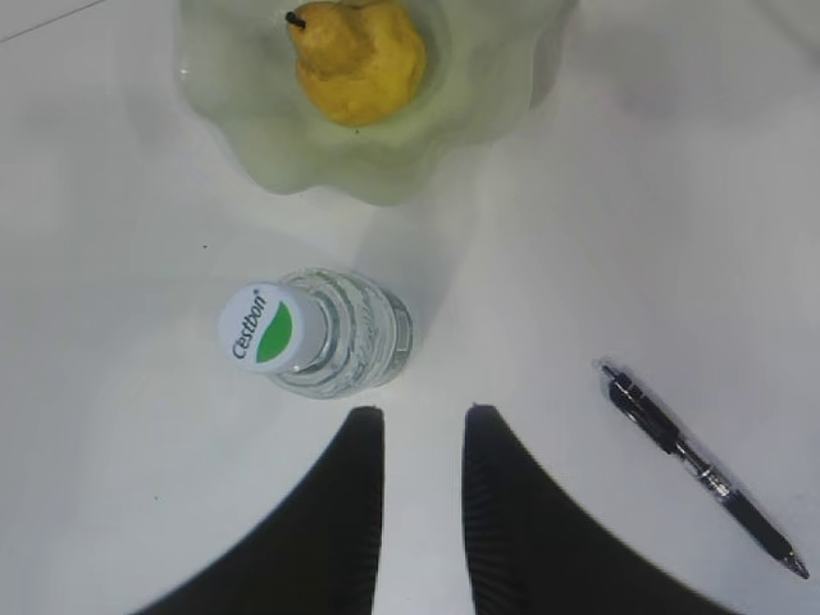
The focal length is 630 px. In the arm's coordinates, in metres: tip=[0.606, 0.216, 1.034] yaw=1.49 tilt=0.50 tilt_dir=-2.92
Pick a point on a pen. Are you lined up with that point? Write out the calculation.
Pen: pixel (631, 400)
Going straight down, the gripper lands at: (486, 389)
Error right in the picture ≈ 0.080 m
Error up in the picture ≈ -0.004 m
Picture right, in the arm's axes = (cos(yaw), sin(yaw)) = (cos(1.49), sin(1.49)) = (0.081, 0.997)
Picture up, in the arm's axes = (-sin(yaw), cos(yaw)) = (-0.997, 0.081)
Move = error right × picture right + error up × picture up = 0.080 × (0.081, 0.997) + (-0.004) × (-0.997, 0.081) = (0.010, 0.079) m
New position = tip + move = (0.606, 0.216) + (0.010, 0.079) = (0.616, 0.295) m
Length of the move = √(0.010² + 0.079²) = 0.080 m
Lined up (within 0.02 m)? 0.080 ≥ 0.02, so no
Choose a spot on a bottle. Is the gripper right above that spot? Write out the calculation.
Bottle: pixel (323, 332)
Going straight down, the gripper lands at: (486, 389)
Error right in the picture ≈ -0.050 m
Error up in the picture ≈ 0.027 m
Picture right, in the arm's axes = (cos(yaw), sin(yaw)) = (cos(1.49), sin(1.49)) = (0.081, 0.997)
Picture up, in the arm's axes = (-sin(yaw), cos(yaw)) = (-0.997, 0.081)
Move = error right × picture right + error up × picture up = -0.050 × (0.081, 0.997) + 0.027 × (-0.997, 0.081) = (-0.031, -0.048) m
New position = tip + move = (0.606, 0.216) + (-0.031, -0.048) = (0.575, 0.168) m
Length of the move = √((-0.031)² + (-0.048)²) = 0.057 m
Lined up (within 0.02 m)? 0.057 ≥ 0.02, so no
